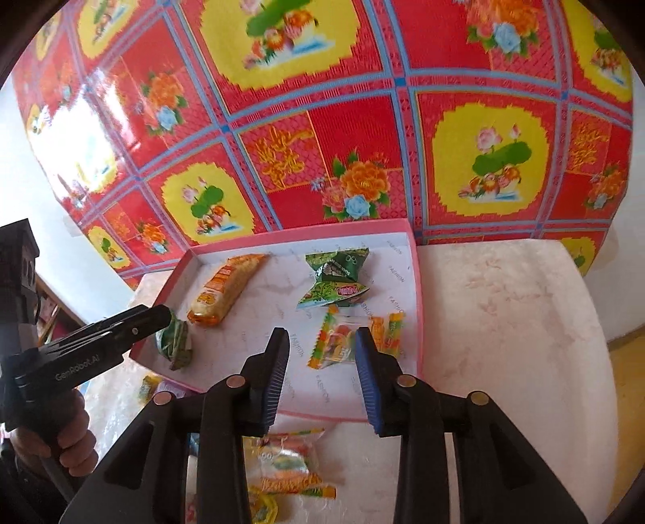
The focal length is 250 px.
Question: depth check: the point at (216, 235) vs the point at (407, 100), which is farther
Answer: The point at (216, 235) is further.

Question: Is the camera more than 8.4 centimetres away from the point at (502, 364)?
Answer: yes

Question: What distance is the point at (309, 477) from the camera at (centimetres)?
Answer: Roughly 10.8 centimetres from the viewpoint.

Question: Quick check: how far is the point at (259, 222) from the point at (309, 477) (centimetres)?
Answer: Just about 23.8 centimetres.

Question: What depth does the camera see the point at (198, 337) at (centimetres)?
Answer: The camera is 23.1 centimetres from the point at (198, 337).

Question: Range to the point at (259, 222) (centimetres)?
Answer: About 25.9 centimetres from the camera.

